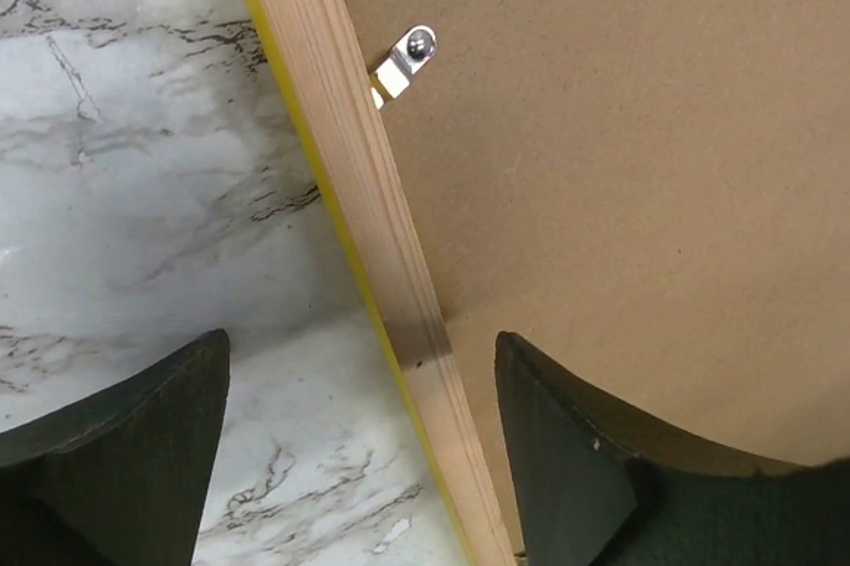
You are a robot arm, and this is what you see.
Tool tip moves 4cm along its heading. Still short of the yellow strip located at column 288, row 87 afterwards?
nope
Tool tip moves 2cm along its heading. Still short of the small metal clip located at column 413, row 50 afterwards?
yep
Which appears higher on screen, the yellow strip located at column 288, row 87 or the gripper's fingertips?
The yellow strip located at column 288, row 87 is higher in the camera image.
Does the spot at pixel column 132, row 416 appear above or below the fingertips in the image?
The spot at pixel column 132, row 416 appears below the fingertips in the image.
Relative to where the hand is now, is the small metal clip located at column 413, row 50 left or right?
Going by the photo, right.
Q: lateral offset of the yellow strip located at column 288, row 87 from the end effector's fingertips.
0.5in left or so.
